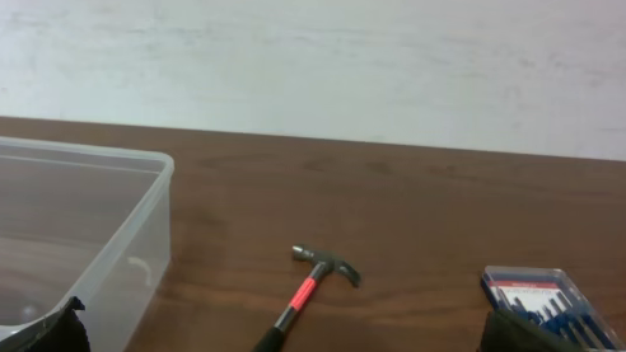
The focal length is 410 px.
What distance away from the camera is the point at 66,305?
0.584ft

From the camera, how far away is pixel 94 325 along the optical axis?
0.223 m

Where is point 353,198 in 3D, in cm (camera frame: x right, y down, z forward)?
(4.5, 2.7, 48.0)

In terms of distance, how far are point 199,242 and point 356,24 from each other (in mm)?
334

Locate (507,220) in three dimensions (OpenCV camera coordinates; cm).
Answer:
(21.2, 4.9, 46.8)

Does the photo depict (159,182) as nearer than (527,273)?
Yes

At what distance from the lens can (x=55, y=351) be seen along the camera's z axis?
0.260 ft

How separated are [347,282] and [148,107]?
1.324ft

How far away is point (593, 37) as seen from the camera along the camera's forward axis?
55.0 cm

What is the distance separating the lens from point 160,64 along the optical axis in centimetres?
55.3

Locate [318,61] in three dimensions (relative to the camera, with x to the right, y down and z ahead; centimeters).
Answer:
(0.6, -15.1, 55.4)

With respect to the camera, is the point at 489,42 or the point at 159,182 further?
the point at 489,42

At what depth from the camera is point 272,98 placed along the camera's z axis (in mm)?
579

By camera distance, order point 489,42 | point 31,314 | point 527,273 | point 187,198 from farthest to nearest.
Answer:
point 489,42 > point 187,198 > point 527,273 > point 31,314

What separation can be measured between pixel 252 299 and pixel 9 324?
0.178 meters

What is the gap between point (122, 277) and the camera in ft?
0.820

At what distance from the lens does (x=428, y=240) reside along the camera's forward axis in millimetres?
421

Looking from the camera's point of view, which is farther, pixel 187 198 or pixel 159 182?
pixel 187 198

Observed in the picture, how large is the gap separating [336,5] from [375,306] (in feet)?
1.202

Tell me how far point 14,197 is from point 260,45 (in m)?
0.337

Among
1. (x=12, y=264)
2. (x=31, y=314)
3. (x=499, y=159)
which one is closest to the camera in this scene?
(x=31, y=314)

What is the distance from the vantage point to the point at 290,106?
586 millimetres

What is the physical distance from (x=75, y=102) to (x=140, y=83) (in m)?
0.110
